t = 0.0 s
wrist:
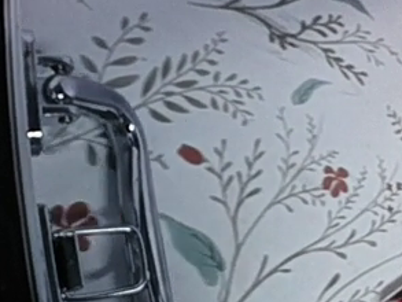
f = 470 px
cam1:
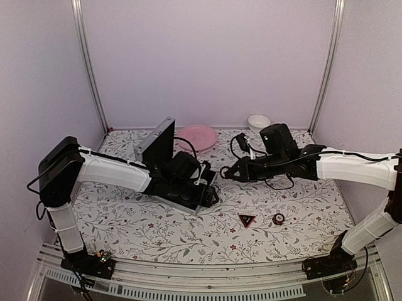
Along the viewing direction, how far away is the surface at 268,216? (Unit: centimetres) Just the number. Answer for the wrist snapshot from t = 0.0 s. 16.6
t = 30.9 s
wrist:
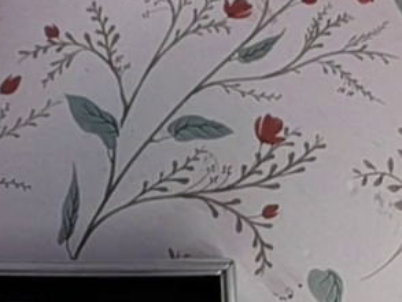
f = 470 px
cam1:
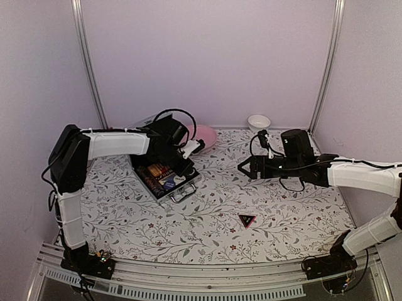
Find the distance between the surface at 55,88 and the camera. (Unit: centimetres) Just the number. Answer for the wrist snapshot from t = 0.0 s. 12.5
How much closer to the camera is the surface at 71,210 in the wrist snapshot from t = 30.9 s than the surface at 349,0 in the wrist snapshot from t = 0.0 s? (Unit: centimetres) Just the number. 5.2
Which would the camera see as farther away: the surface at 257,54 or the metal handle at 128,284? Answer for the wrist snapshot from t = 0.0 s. surface at 257,54
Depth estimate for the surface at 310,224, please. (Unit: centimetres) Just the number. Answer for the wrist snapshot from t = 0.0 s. 17.3
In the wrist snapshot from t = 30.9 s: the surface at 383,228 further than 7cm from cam yes
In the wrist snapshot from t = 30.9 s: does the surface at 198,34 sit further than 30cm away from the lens no
